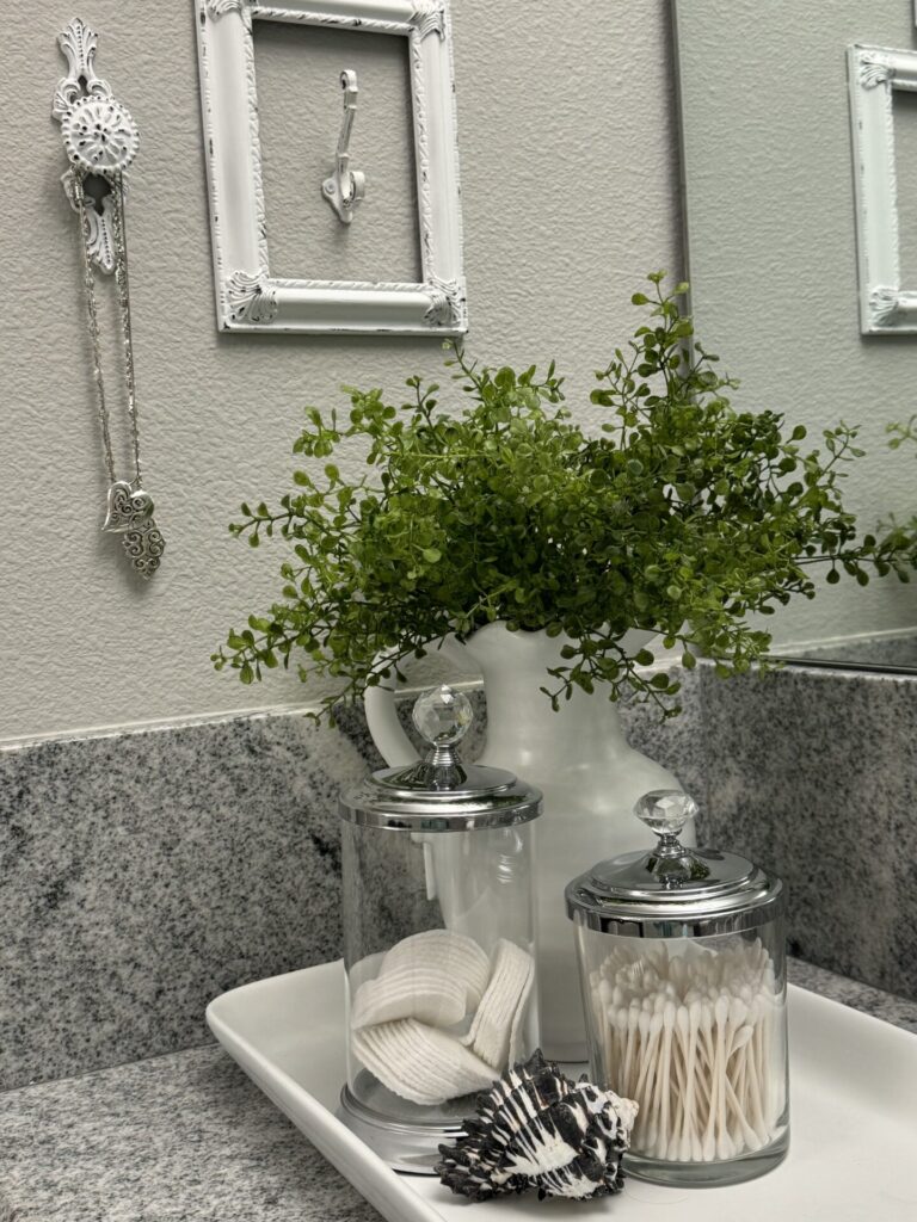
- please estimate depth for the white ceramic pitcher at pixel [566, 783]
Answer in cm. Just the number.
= 100.5
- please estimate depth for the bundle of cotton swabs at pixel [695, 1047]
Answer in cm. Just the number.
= 86.3
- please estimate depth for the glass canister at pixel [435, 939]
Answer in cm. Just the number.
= 93.4
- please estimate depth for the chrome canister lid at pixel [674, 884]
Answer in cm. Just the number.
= 87.6
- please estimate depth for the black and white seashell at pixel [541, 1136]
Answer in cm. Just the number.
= 83.9
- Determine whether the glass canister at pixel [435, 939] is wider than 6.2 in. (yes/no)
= No.
